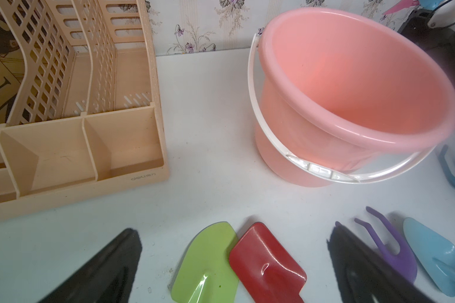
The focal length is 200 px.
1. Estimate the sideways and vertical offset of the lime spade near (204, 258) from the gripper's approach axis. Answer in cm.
Left 3.9 cm, down 16.6 cm.
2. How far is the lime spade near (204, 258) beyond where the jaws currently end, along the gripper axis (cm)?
8.9 cm.
